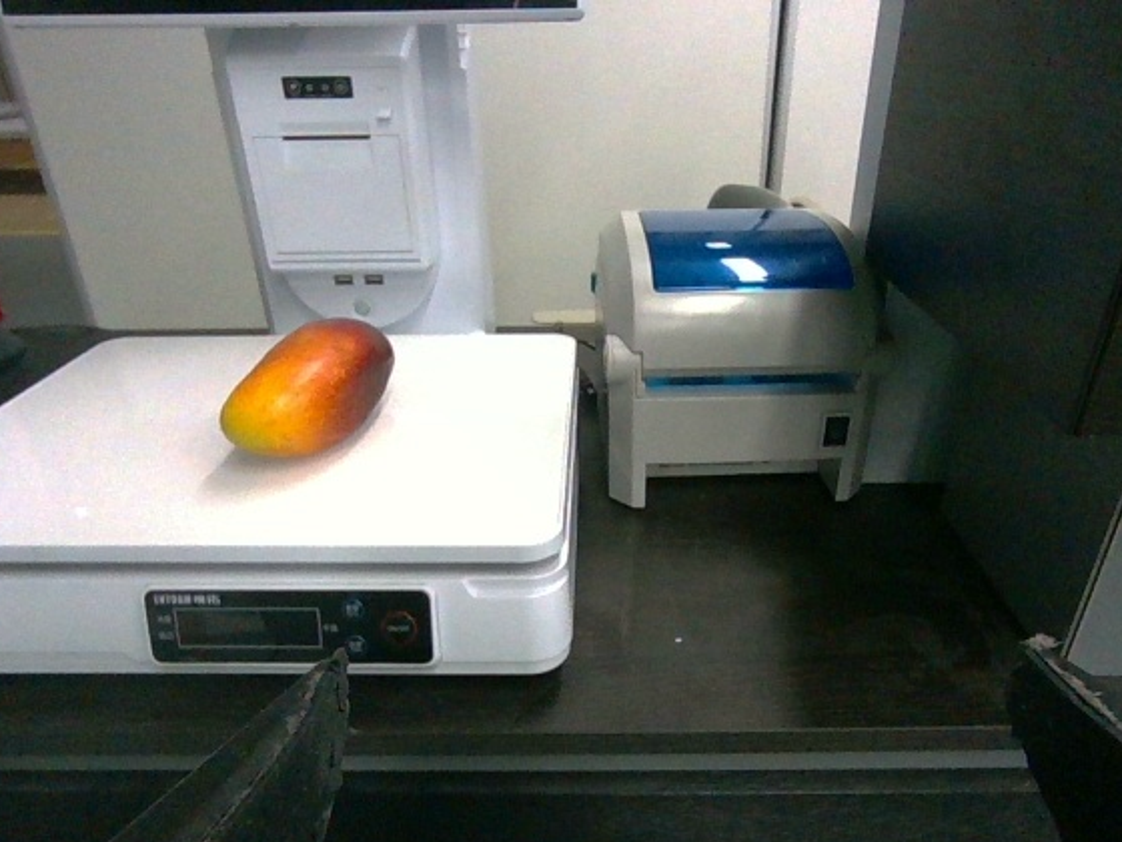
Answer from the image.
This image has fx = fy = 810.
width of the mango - 2.4 in
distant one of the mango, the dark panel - The mango
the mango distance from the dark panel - 12.9 in
